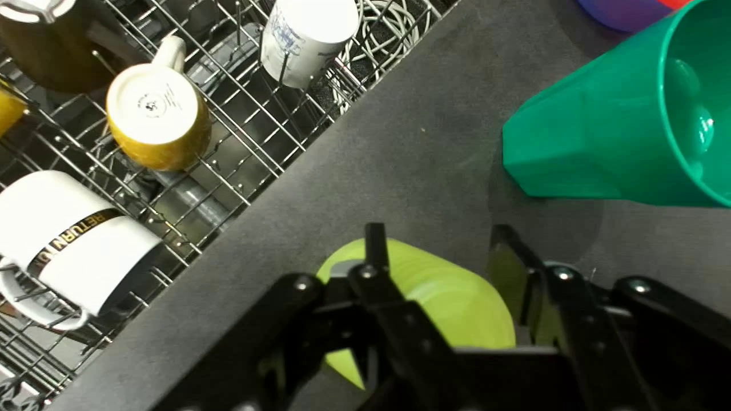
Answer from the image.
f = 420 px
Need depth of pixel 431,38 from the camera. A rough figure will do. 25 centimeters
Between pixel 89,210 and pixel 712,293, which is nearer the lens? pixel 712,293
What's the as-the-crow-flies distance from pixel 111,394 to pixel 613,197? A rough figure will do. 25 centimeters
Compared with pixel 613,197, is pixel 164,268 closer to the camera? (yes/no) no
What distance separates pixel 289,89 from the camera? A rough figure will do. 49 centimeters
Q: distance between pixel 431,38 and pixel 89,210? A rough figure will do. 32 centimeters
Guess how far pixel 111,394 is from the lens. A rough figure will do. 19 centimeters
